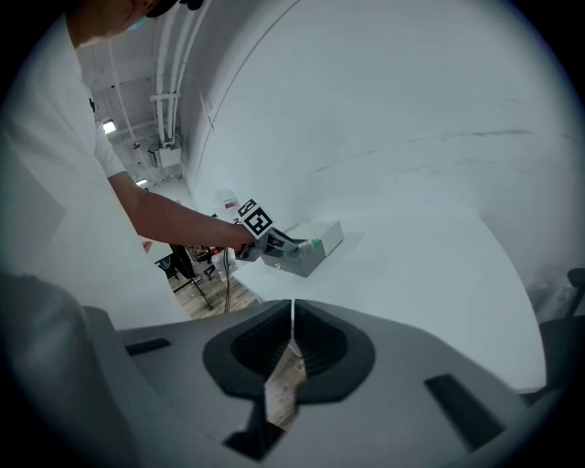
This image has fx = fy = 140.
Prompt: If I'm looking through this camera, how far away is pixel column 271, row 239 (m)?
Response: 0.366 meters

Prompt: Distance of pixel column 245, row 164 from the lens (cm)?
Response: 118.0 centimeters

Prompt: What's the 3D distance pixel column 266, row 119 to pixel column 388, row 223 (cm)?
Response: 98.2 centimeters

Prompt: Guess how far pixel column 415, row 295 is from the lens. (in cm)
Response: 20.4 centimeters

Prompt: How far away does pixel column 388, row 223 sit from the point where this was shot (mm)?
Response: 510 millimeters

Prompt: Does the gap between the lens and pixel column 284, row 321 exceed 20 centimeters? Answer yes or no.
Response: no

